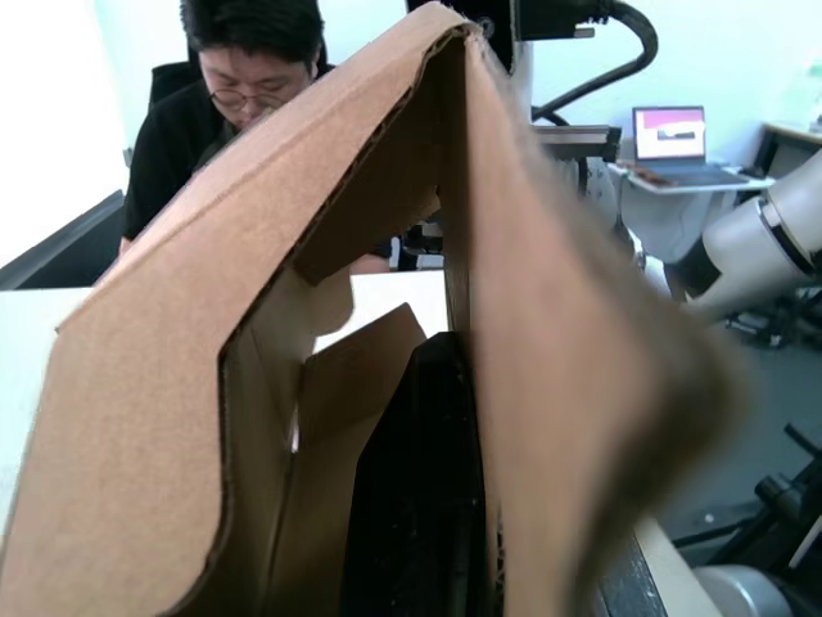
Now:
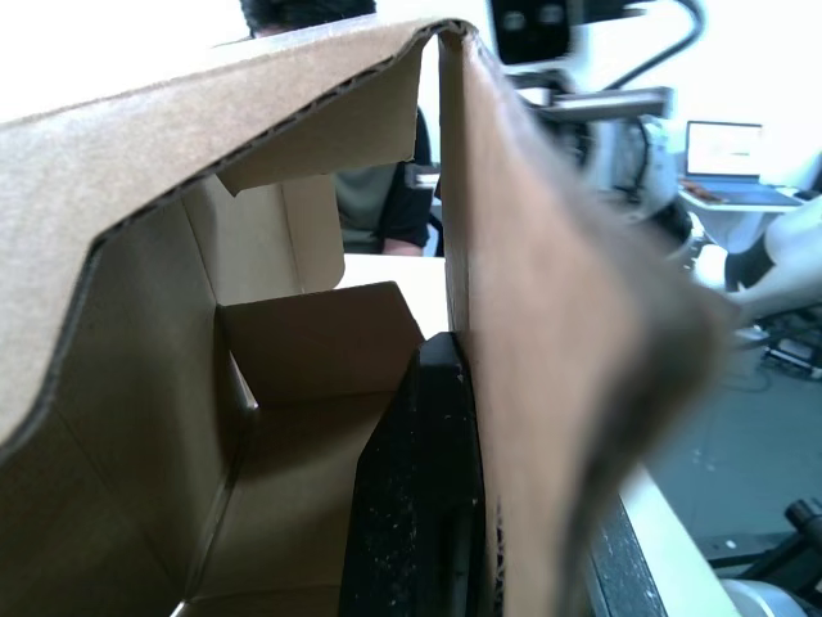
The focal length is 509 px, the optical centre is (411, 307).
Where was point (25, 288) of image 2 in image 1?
moved
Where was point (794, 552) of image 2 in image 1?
[763, 527]
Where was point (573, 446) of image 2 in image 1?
on the gripper
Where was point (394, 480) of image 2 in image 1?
on the gripper
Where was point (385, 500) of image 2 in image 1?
on the gripper
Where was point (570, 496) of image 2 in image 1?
on the gripper
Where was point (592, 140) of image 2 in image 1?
hidden
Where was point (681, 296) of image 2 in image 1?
on the gripper
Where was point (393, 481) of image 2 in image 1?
on the gripper
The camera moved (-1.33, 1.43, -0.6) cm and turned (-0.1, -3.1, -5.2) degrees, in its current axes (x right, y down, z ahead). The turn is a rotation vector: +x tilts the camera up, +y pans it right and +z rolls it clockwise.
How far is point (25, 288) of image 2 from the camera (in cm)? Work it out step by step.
In image 1: it moved, so can't triangulate
Estimated depth ≈ 5.5 cm
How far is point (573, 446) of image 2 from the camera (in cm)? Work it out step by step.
In image 1: it moves with the camera, so can't triangulate
Estimated depth ≈ 4.0 cm
